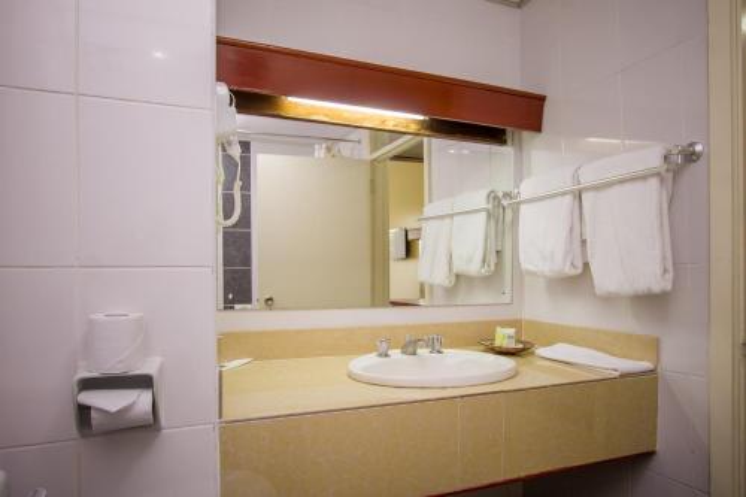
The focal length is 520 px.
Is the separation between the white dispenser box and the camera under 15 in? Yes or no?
no
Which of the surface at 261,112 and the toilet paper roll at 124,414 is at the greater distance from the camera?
surface at 261,112
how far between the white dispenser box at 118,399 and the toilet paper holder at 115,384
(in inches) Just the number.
1.1
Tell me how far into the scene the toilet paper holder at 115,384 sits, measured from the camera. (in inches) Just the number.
34.4
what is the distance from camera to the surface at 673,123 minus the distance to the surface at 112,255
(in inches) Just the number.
20.7
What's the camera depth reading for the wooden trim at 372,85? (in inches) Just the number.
66.7
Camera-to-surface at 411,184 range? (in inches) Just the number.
72.8
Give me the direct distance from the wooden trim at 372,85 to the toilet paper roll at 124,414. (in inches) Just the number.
48.5
